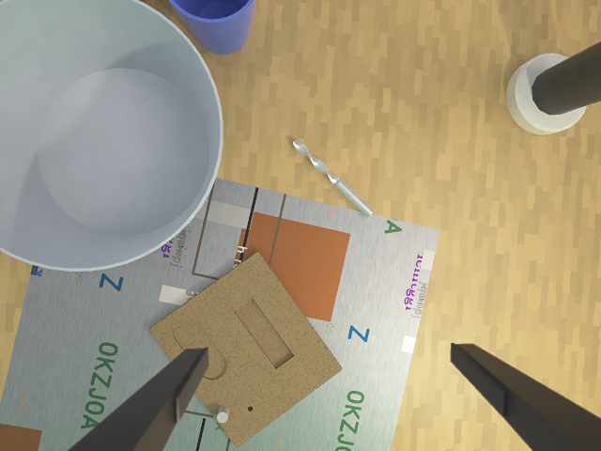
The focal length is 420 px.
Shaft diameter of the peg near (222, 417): 1 centimetre
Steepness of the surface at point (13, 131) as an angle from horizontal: 76°
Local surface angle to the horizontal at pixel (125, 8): 82°
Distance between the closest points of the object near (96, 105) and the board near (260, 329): 7 centimetres
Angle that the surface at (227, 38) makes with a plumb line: 7°
